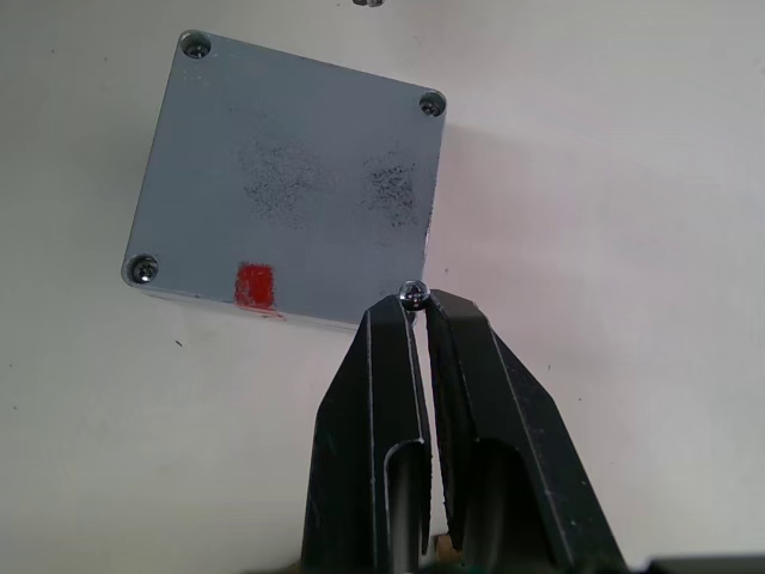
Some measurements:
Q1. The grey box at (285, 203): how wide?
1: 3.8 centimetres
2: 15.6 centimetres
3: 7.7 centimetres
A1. 3

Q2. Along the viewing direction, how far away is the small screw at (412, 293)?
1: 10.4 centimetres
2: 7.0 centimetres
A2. 1

